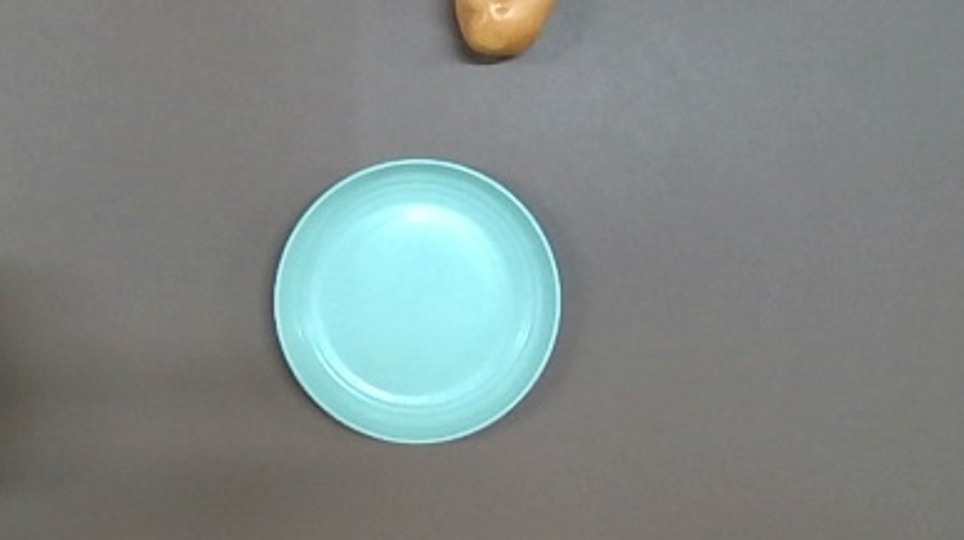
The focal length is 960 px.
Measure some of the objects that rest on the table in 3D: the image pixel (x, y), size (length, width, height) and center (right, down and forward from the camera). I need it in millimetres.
1. light blue plate: [417, 299]; [194, 193, 19]; [-45, 23, 680] mm

